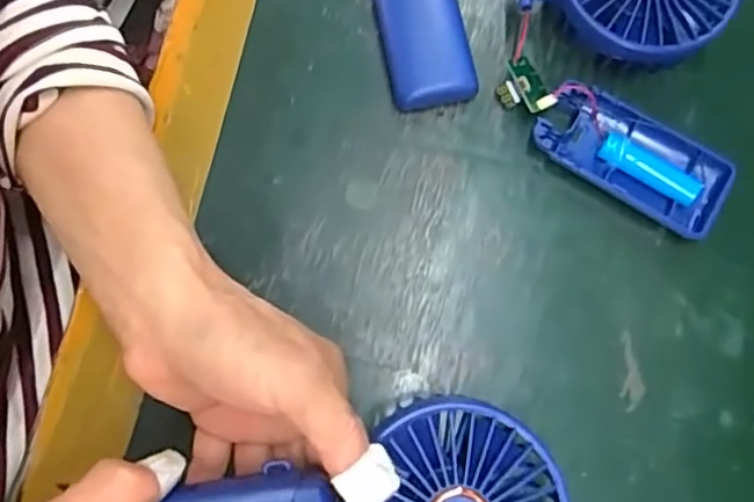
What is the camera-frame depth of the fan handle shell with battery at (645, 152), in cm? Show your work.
Opposite edges: (544, 110), (721, 208)
True size parallel to the image plane ≈ 10.2 cm
Apparent size = √((721 - 544)² + (208 - 110)²) = 202 px
Focal length ≈ 680 px
Distance = focal length × true size / apparent size = 680 × 10.2 / 202 = 34.3 cm
